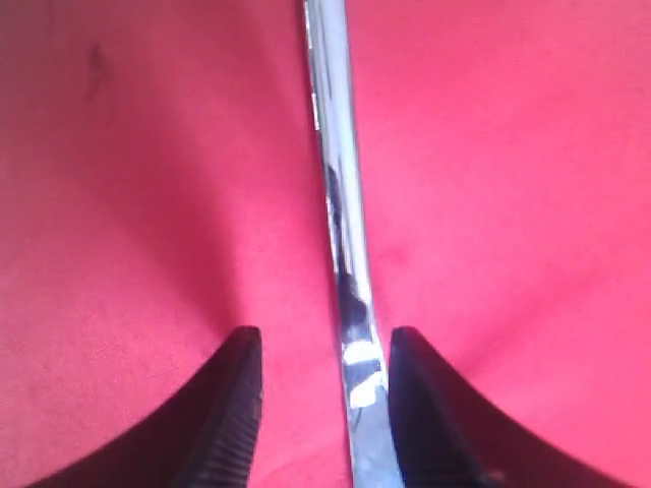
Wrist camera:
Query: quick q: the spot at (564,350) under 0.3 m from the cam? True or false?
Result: True.
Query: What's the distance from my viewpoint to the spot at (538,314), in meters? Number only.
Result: 0.139
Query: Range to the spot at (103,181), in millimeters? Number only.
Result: 122
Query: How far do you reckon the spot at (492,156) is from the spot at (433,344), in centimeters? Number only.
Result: 5.3
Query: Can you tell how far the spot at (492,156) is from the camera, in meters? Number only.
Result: 0.134
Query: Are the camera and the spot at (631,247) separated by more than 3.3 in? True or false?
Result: True.
